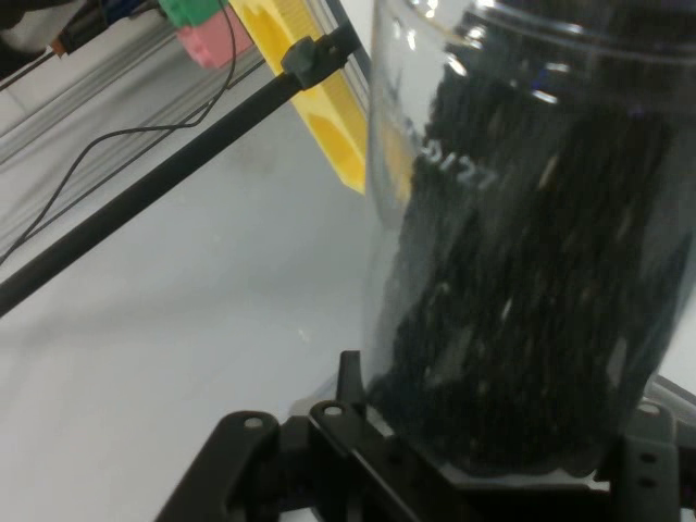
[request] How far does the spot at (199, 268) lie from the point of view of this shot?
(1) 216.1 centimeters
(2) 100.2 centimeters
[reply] (2)
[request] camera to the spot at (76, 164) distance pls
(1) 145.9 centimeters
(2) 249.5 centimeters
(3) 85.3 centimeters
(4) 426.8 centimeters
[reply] (1)
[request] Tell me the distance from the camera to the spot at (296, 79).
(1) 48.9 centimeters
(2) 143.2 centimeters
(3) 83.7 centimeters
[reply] (1)
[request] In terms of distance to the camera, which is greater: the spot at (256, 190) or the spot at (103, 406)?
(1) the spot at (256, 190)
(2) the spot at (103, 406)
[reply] (1)
